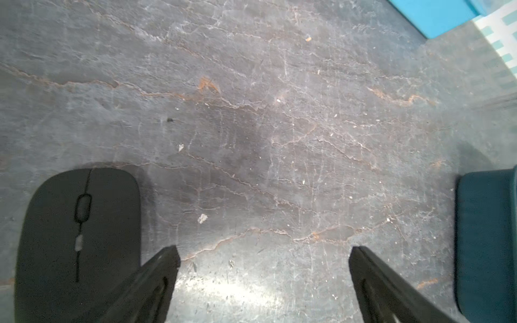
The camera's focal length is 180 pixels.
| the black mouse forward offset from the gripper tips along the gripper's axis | 1.1cm |
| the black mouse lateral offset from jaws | left by 10.6cm |
